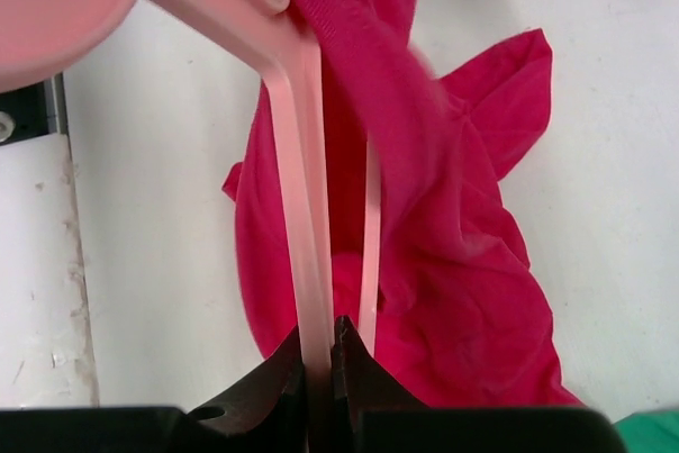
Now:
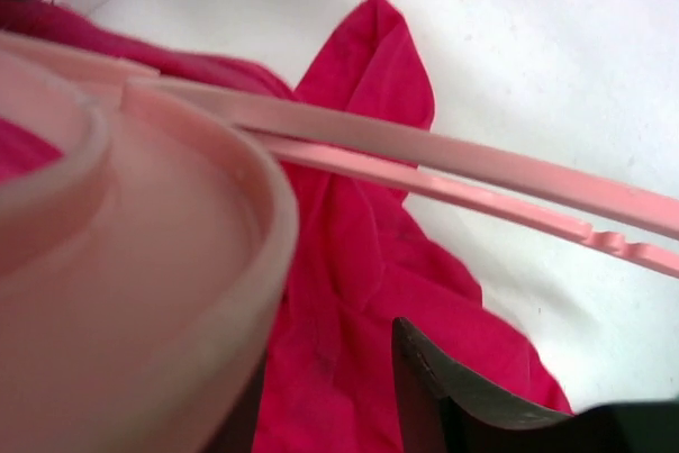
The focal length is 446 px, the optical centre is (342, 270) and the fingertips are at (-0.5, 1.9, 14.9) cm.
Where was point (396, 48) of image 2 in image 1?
[536, 74]
